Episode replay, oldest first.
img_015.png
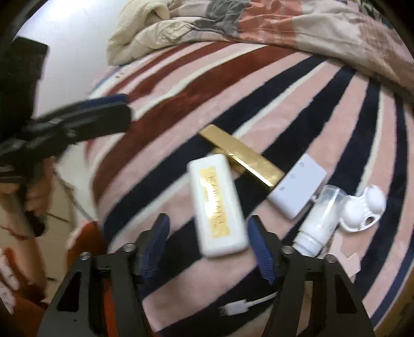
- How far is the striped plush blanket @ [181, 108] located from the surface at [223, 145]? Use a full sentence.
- Taking depth into account, the striped plush blanket @ [181, 108] and the surface at [223, 145] are 4.0 in apart.
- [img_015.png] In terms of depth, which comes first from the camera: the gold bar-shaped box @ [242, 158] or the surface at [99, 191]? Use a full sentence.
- Looking at the gold bar-shaped box @ [242, 158] and the surface at [99, 191], the camera sits closer to the gold bar-shaped box @ [242, 158].
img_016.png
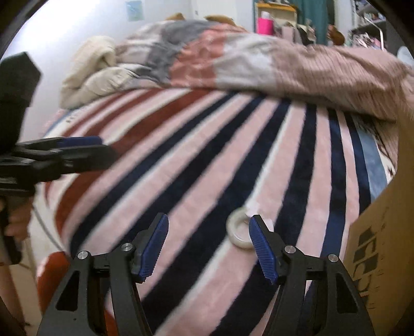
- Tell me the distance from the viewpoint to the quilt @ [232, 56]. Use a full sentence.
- The camera depth at the quilt @ [232, 56] is 13.2 in.
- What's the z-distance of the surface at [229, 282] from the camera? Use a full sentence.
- Looking through the camera, the surface at [229, 282] is about 4.8 in away.
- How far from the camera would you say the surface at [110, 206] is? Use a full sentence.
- From where the picture was taken, the surface at [110, 206] is about 7.2 in away.
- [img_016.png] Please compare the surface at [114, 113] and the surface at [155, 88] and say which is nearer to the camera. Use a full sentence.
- Of the surface at [114, 113] and the surface at [155, 88], the one in front from the camera's view is the surface at [114, 113].
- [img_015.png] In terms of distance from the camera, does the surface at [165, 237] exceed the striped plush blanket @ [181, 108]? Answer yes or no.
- No.
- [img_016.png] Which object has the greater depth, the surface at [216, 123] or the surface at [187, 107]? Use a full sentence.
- As for the surface at [216, 123] and the surface at [187, 107], the farther away is the surface at [187, 107].
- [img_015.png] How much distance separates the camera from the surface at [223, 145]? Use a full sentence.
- The surface at [223, 145] is at a depth of 5.5 in.
